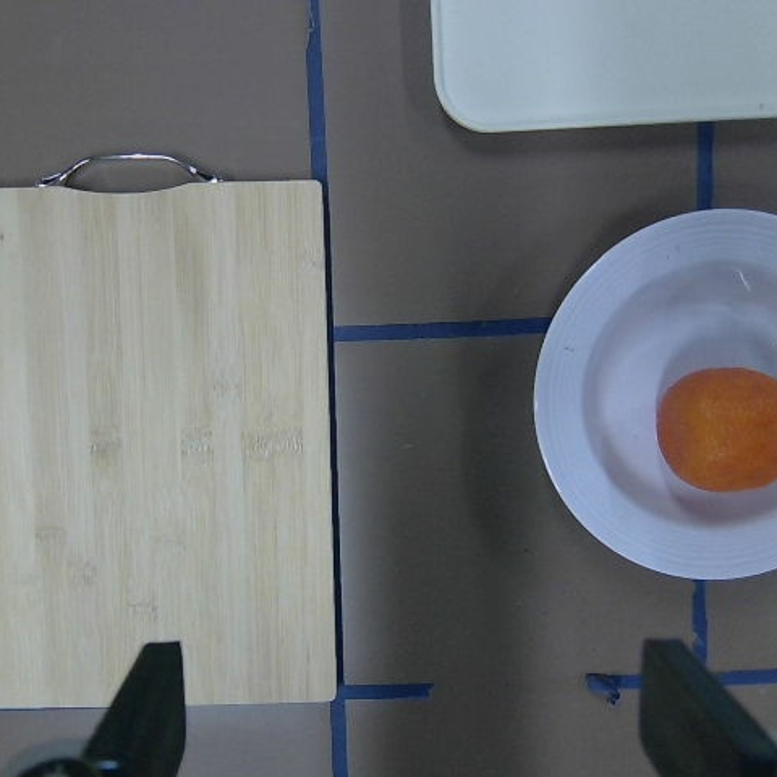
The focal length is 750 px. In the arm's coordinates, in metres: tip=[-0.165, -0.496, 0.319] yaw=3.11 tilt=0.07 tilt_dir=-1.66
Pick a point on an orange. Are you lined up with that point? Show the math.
Orange: pixel (729, 428)
Going straight down, the gripper lands at: (369, 457)
Offset right in the picture ≈ 0.198 m
Offset up in the picture ≈ 0.021 m
Picture right, in the arm's axes = (cos(yaw), sin(yaw)) = (cos(3.11), sin(3.11)) = (-1.000, 0.032)
Picture up, in the arm's axes = (-sin(yaw), cos(yaw)) = (-0.032, -1.000)
Move = offset right × picture right + offset up × picture up = 0.198 × (-1.000, 0.032) + 0.021 × (-0.032, -1.000) = (-0.199, -0.015) m
Target = tip + move = (-0.165, -0.496) + (-0.199, -0.015) = (-0.364, -0.511) m
Length of the move = √((-0.199)² + (-0.015)²) = 0.200 m
Lined up (within 0.02 m)? 0.200 ≥ 0.02, so no
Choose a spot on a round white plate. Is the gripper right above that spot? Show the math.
Round white plate: pixel (708, 287)
Going straight down, the gripper lands at: (369, 457)
Offset right in the picture ≈ 0.209 m
Offset up in the picture ≈ 0.103 m
Picture right, in the arm's axes = (cos(yaw), sin(yaw)) = (cos(3.11), sin(3.11)) = (-1.000, 0.032)
Picture up, in the arm's axes = (-sin(yaw), cos(yaw)) = (-0.032, -1.000)
Move = offset right × picture right + offset up × picture up = 0.209 × (-1.000, 0.032) + 0.103 × (-0.032, -1.000) = (-0.212, -0.096) m
Target = tip + move = (-0.165, -0.496) + (-0.212, -0.096) = (-0.377, -0.592) m
Length of the move = √((-0.212)² + (-0.096)²) = 0.233 m
Lined up (within 0.02 m)? 0.233 ≥ 0.02, so no
